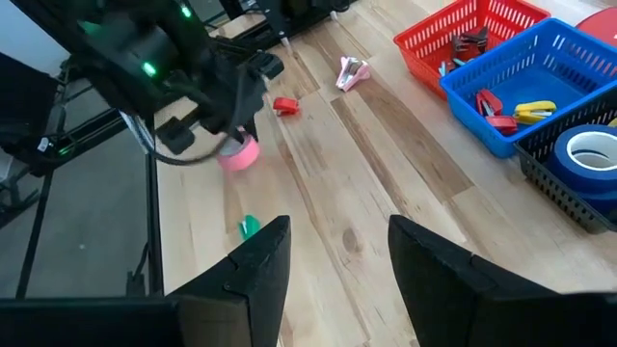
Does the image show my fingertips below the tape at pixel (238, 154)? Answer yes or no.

Yes.

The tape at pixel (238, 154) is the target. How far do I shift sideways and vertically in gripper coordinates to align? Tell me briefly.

You'd move 12.4 centimeters to the left and 8.0 centimeters down.

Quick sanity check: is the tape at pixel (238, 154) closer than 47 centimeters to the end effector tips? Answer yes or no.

Yes.

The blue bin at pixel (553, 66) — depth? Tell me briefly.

The blue bin at pixel (553, 66) sits about 38.1 centimeters away.

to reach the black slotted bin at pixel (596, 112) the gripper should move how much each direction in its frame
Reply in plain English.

Roughly 27.5 centimeters to the right, 0.3 centimeters up and 22.2 centimeters forward.

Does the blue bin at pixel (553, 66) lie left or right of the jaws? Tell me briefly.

The blue bin at pixel (553, 66)? right.

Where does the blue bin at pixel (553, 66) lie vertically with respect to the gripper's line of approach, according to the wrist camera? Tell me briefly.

Estimate: 4.5 centimeters up.

